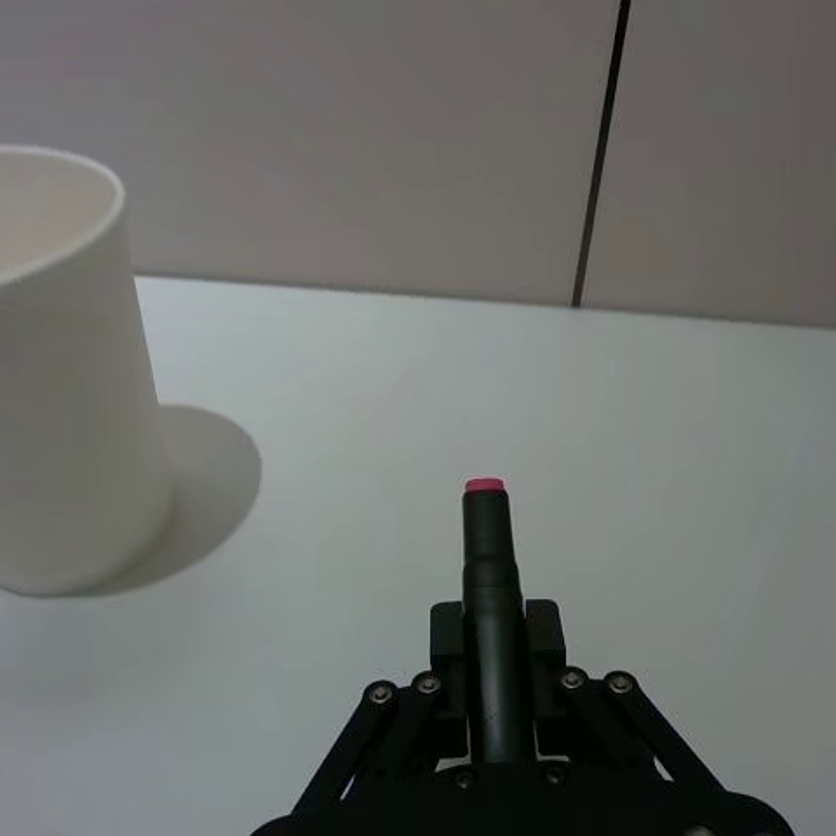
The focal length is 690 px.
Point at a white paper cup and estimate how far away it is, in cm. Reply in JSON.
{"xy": [47, 465], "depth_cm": 18.4}
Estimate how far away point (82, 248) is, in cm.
15.8
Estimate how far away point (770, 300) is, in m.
0.339
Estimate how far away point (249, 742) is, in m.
0.199
